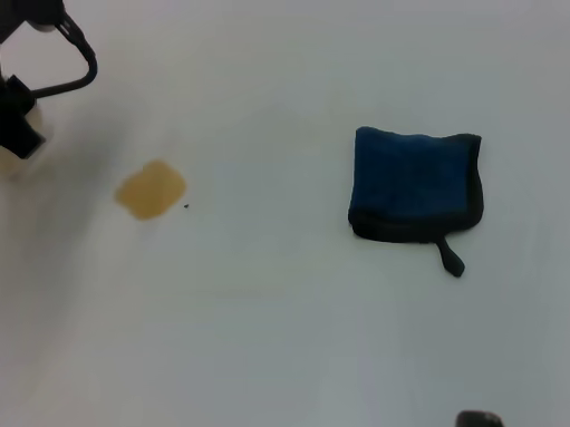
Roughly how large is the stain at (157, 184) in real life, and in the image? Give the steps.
Actual span ≈ 5.6 cm
Opposite edges: (131, 211), (173, 168)
Span in the image = √((173 − 131)² + (211 − 168)²) = 60 px
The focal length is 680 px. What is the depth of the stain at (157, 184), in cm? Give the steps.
Depth = focal length × actual span / span in the image = 680 × 5.6 / 60 = 63.5 cm
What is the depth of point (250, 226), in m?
0.578
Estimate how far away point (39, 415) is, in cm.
49.1
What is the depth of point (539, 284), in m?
0.531
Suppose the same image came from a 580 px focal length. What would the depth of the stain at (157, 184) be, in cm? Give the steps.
Depth = focal length × actual span / span in the image = 580 × 5.6 / 60 = 54.1 cm
